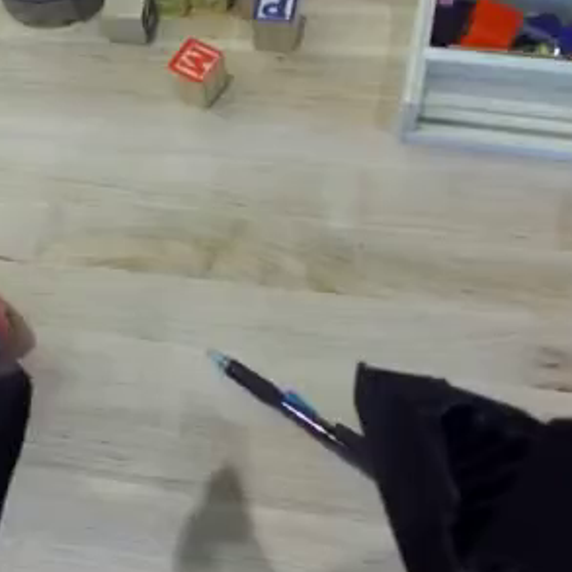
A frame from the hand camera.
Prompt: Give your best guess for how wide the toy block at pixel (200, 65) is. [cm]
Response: 4.0 cm.

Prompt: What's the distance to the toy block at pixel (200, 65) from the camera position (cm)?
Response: 48.3 cm.

